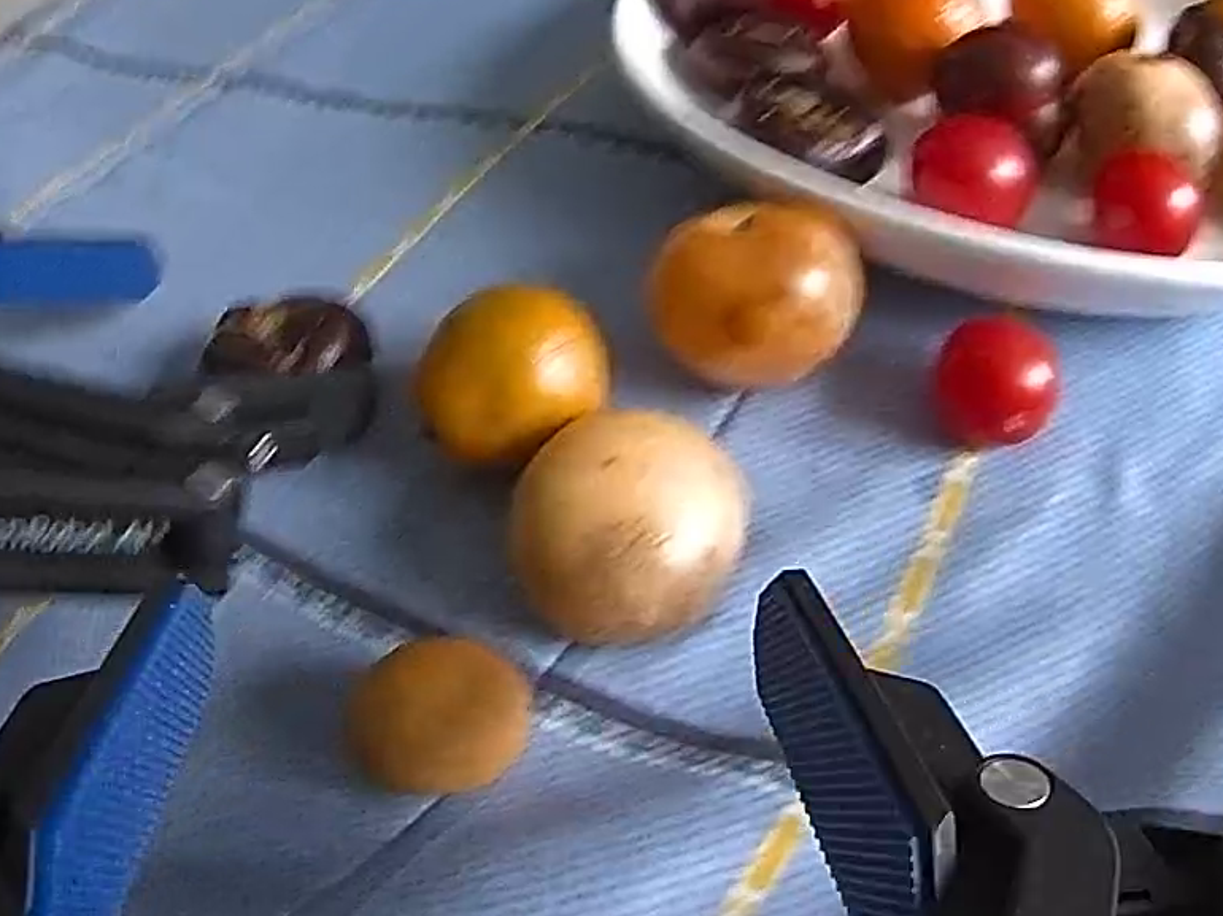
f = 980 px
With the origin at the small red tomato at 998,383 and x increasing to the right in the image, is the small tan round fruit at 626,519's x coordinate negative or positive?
negative
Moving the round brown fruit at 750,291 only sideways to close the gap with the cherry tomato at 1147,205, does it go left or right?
right
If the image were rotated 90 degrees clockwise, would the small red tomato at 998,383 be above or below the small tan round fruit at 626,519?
below
